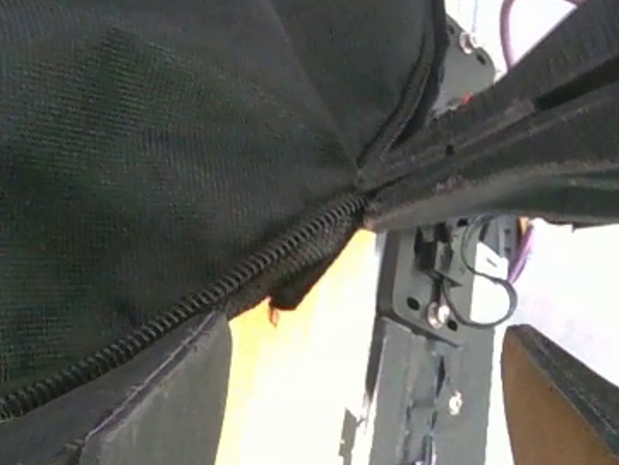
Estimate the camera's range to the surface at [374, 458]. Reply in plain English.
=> Approximately 0.359 meters.
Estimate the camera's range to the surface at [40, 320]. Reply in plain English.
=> Approximately 0.148 meters.
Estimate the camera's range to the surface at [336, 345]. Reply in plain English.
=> Approximately 0.355 meters.
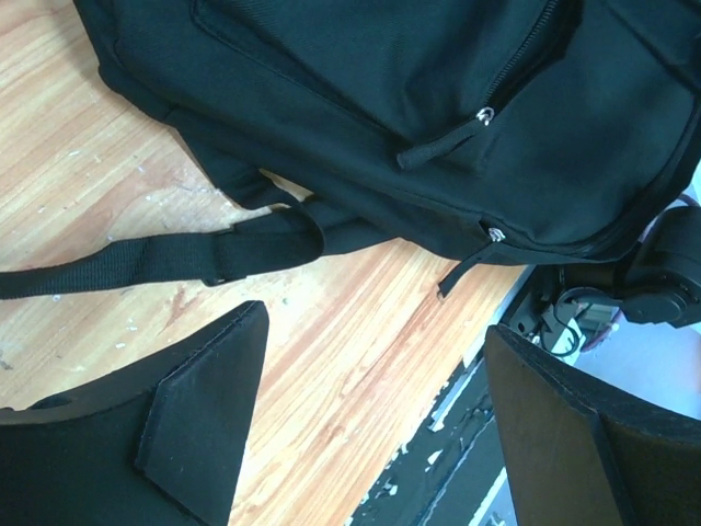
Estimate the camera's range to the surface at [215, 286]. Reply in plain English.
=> Approximately 0.271 meters.
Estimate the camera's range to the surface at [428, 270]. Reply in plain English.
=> Approximately 0.373 meters.
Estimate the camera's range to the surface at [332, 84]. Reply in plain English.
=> Approximately 0.228 meters.
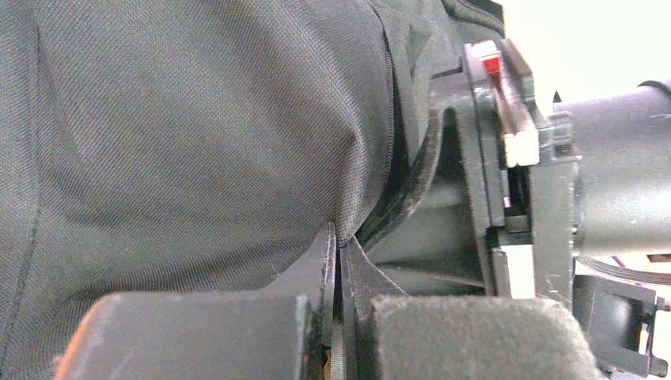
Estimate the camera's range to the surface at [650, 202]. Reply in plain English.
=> Approximately 0.098 meters.
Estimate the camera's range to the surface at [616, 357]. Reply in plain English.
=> Approximately 0.244 meters.
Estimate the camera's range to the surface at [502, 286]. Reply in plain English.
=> Approximately 0.119 meters.
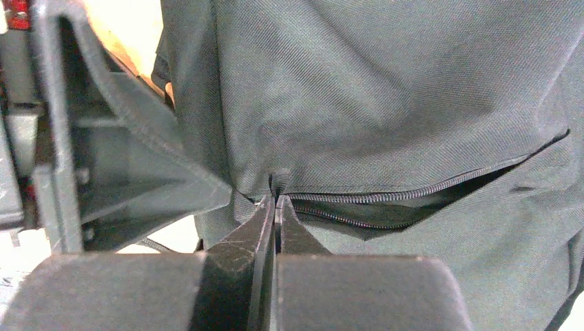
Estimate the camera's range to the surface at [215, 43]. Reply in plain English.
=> Approximately 0.180 meters.
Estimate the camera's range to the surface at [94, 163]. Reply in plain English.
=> Approximately 0.118 meters.
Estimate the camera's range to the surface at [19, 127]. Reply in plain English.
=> Approximately 0.101 meters.
